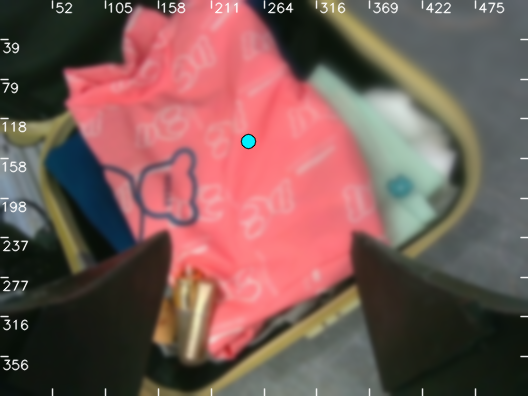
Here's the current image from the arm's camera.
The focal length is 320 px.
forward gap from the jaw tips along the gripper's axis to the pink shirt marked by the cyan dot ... 167 millimetres
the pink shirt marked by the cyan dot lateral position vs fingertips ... Left: 13 millimetres
